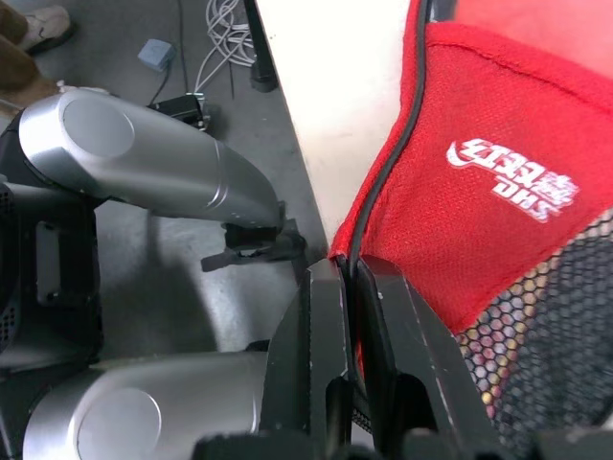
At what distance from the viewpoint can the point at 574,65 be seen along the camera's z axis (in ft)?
0.397

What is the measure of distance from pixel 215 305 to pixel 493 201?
2.843 feet

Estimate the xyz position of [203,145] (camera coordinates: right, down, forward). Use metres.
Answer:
(-0.116, -0.100, 0.448)

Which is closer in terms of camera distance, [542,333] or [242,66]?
[542,333]

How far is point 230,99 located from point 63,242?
780 mm

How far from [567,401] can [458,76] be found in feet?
0.359

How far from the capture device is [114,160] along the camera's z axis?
33.1cm

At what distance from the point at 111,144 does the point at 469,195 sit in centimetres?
31.3

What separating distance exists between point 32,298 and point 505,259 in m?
0.294

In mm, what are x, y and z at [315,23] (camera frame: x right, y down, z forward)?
(7, -101, 185)

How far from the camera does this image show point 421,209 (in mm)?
116

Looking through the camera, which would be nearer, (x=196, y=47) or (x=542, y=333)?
(x=542, y=333)

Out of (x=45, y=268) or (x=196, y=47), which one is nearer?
(x=45, y=268)

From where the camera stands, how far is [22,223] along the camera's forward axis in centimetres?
26.9

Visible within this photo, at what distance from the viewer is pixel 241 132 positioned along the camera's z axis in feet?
3.183

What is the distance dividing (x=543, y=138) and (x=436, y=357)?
3.56 inches

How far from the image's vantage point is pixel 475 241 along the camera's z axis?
11.4cm

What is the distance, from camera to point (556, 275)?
0.384ft

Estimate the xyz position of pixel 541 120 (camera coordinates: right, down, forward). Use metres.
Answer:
(0.076, -0.035, 0.119)

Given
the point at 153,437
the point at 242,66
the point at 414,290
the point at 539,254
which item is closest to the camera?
the point at 414,290

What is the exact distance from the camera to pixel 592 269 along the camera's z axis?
117 millimetres

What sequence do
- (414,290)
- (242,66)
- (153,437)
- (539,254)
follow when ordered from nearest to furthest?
(414,290), (539,254), (153,437), (242,66)

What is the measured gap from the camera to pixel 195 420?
30.0 centimetres
